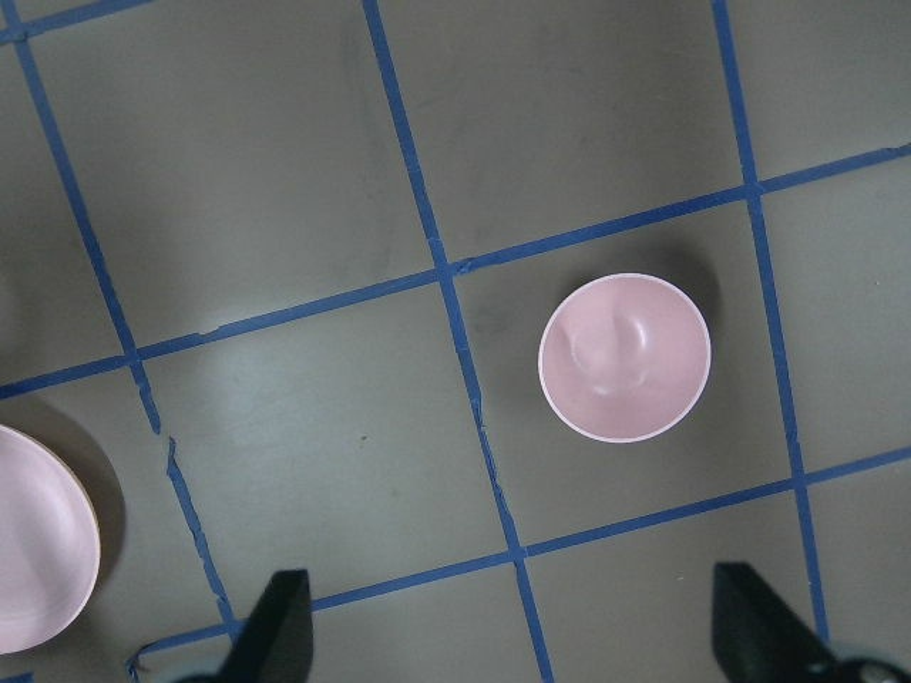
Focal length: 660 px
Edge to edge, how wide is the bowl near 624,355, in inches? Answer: The bowl near 624,355: about 4.7in.
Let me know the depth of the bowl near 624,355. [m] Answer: Around 0.509m.
